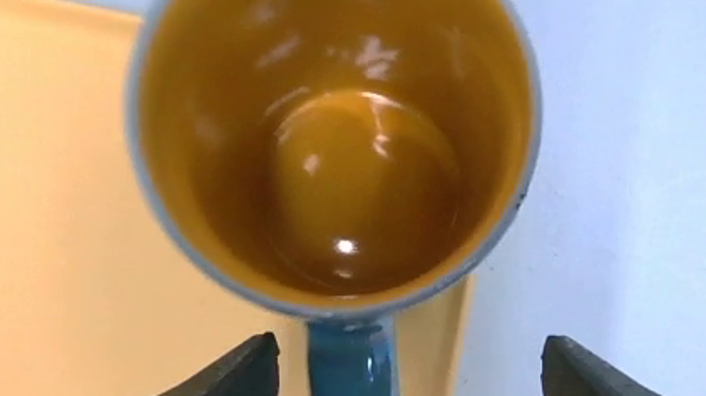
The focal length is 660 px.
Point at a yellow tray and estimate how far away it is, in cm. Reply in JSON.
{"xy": [35, 306], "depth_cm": 24.0}
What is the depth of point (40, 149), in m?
0.243
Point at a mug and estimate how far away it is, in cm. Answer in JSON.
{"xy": [333, 99], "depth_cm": 23.2}
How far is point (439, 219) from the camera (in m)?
0.235
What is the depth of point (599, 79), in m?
0.255
